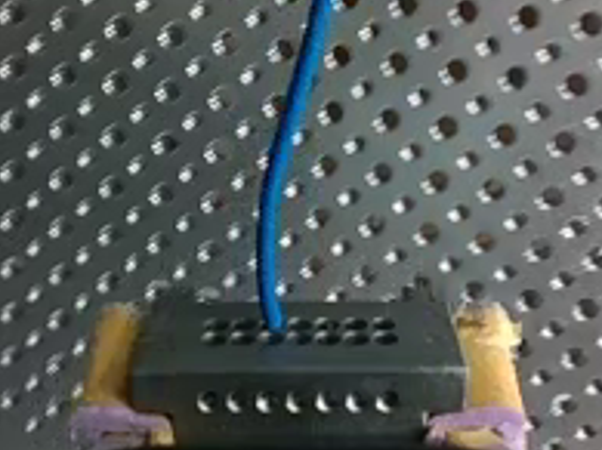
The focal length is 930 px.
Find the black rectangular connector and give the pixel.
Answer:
[288, 374]

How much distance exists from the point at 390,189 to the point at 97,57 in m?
0.117

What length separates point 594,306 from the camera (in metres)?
0.342

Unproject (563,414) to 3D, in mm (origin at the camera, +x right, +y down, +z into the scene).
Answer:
(100, 72, 358)

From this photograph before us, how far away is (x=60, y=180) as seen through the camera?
35.8 cm

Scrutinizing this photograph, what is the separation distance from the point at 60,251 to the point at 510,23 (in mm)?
190

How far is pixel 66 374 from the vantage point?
0.384 m

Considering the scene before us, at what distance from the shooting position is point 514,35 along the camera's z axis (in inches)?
12.26

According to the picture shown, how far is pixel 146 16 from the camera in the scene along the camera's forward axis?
0.327 meters

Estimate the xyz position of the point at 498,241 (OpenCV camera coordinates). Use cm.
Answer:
(7.1, 0.6, 33.7)

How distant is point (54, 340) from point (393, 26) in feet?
0.613

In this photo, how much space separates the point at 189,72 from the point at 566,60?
0.428 feet

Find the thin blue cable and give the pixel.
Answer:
(304, 87)

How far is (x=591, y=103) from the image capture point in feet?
1.033

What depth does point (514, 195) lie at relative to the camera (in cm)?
33.0

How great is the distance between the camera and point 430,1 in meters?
0.312
